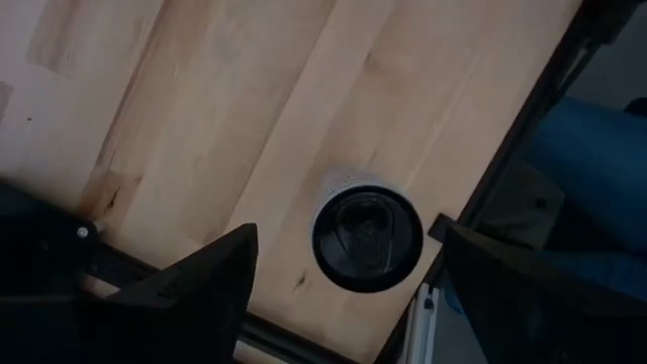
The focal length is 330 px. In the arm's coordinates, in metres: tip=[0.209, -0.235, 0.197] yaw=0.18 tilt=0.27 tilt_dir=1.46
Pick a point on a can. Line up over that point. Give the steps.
Can: pixel (366, 238)
Spot straight below the gripper: (337, 214)
Gap right in the picture ≈ 0.015 m
Gap up in the picture ≈ -0.013 m
Picture right, in the arm's axes = (cos(yaw), sin(yaw)) = (cos(0.18), sin(0.18)) = (0.984, 0.179)
Picture up, in the arm's axes = (-sin(yaw), cos(yaw)) = (-0.179, 0.984)
Move = gap right × picture right + gap up × picture up = 0.015 × (0.984, 0.179) + (-0.013) × (-0.179, 0.984) = (0.017, -0.010) m
New position = tip + move = (0.209, -0.235) + (0.017, -0.010) = (0.226, -0.245) m
Distance to move = √(0.017² + (-0.010)²) = 0.01972 m
Lined up to begin with (within 0.02 m)? 0.01972 < 0.02, so yes
